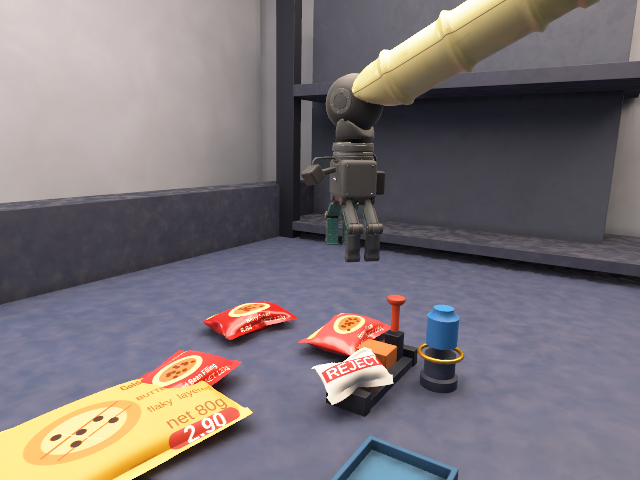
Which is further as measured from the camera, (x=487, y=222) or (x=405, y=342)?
(x=487, y=222)

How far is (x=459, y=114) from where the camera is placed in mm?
1975

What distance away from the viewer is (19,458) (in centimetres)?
57.9

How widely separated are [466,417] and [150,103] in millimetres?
2064

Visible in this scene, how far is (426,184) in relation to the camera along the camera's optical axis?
6.899 feet

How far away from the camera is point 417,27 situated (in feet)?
6.607

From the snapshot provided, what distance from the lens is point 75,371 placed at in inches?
34.41

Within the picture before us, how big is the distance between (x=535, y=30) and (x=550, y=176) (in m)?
1.442

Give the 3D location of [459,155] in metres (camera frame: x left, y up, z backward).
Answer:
(-0.609, 0.369, -2.003)

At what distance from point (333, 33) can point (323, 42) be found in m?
0.067

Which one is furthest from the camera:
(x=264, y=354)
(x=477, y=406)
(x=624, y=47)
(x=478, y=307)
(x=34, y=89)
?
(x=34, y=89)

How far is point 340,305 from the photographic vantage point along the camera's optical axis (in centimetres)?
126.8

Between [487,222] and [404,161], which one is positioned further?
[404,161]

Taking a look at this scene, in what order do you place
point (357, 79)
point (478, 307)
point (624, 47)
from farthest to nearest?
point (624, 47) → point (478, 307) → point (357, 79)

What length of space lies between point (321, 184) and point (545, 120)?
1.081 m

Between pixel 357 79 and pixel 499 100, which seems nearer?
pixel 357 79

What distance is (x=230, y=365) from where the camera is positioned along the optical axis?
0.843 meters

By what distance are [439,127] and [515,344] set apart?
124.1cm

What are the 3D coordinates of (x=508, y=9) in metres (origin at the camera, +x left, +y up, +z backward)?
(-0.217, 0.265, -0.527)

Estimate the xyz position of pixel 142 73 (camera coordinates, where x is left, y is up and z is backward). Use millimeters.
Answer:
(843, 791, -2180)

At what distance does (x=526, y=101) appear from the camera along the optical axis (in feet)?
5.999

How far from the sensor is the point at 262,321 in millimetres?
1077

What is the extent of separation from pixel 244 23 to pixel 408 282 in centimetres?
199.9
